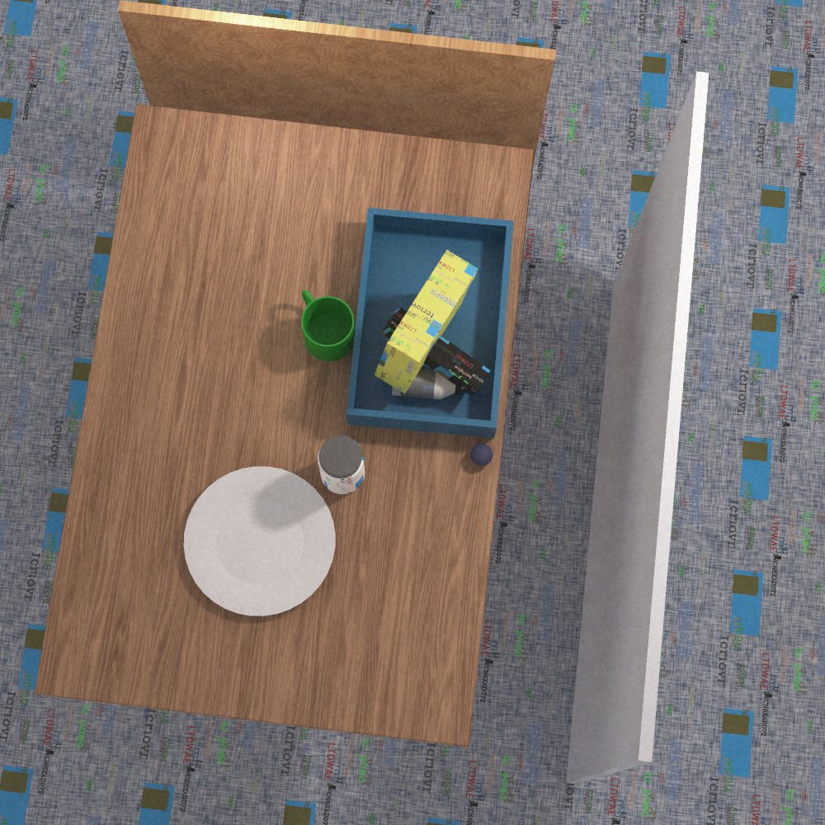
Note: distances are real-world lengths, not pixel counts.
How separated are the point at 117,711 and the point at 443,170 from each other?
135.7 cm

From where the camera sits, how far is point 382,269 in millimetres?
3027

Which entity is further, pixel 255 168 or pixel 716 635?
pixel 716 635

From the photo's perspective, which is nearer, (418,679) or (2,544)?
(418,679)

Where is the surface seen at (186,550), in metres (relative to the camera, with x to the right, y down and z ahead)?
(-0.388, 0.238, 2.885)

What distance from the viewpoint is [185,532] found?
2.893 m

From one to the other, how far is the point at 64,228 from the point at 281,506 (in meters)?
1.203

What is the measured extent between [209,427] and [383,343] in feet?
1.121

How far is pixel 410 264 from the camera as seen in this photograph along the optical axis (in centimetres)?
303.0

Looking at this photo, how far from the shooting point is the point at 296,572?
288.8cm

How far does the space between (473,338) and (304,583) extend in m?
0.531

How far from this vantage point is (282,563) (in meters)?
2.894

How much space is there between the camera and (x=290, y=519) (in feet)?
9.556

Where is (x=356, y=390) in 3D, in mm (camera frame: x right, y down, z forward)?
(-98, -38, 2940)

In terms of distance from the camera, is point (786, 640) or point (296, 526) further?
point (786, 640)

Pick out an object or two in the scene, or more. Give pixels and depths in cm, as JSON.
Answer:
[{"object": "plate", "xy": [259, 541], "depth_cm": 290.3}, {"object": "mug", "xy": [327, 327], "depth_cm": 299.9}]

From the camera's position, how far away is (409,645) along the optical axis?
286.5 cm

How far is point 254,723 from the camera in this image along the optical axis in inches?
139.43
